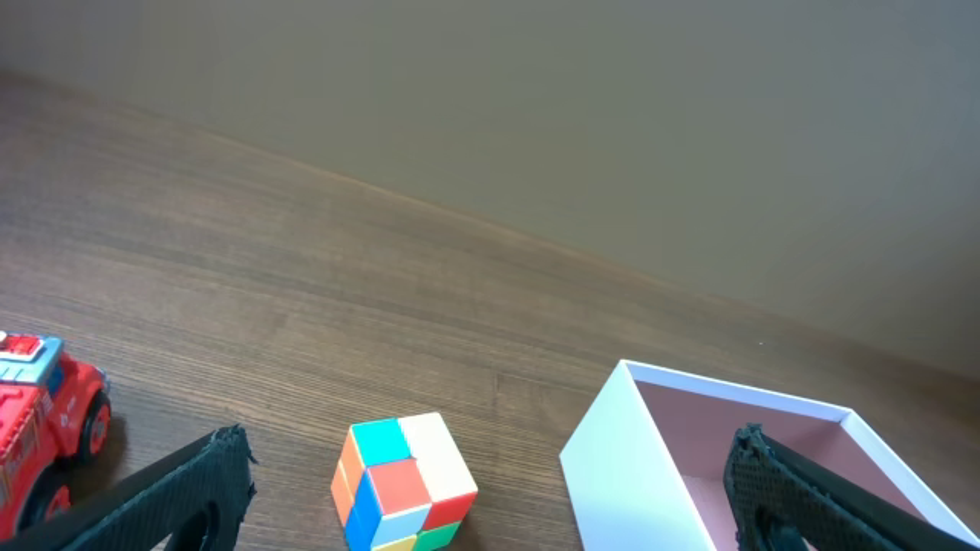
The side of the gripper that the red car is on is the left.
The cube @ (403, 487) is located 0.139 meters from the end effector's fingertips.
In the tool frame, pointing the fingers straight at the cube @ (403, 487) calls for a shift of 0.038 meters left and 0.105 meters down.
